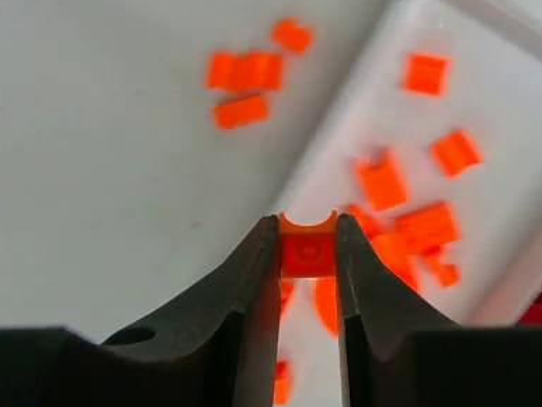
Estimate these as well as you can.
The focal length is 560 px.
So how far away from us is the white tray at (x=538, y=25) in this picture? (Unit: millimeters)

207

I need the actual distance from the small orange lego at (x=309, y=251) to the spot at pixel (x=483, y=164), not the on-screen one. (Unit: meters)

0.130

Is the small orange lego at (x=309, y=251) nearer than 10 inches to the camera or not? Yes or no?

yes

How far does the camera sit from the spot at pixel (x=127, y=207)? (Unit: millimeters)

280

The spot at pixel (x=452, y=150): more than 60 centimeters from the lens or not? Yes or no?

no

